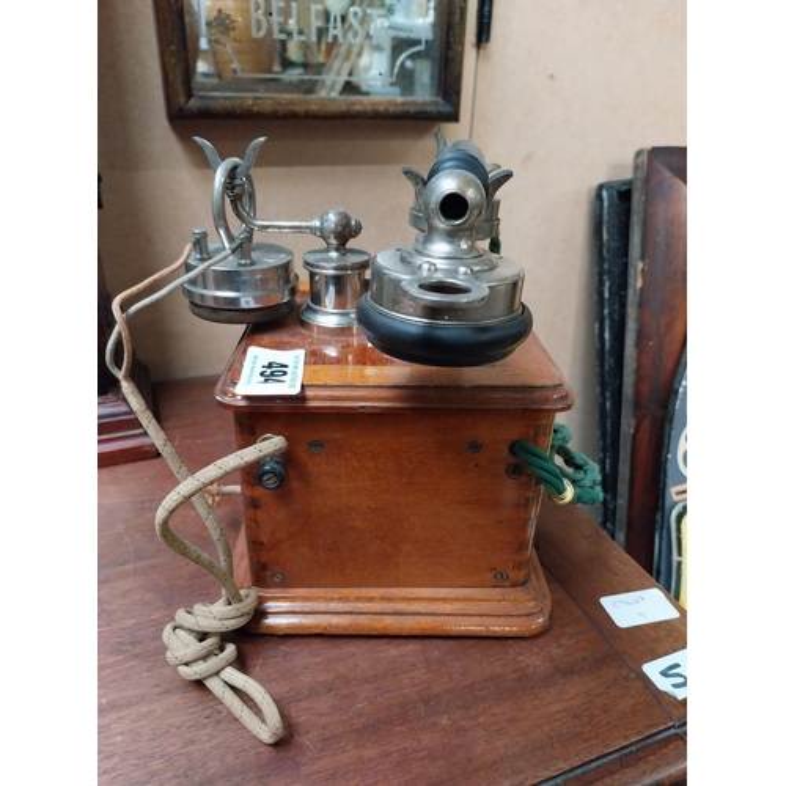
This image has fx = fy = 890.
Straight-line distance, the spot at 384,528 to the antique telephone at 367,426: 7 cm.
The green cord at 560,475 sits 53 cm from the camera.
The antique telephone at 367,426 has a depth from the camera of 53 cm.
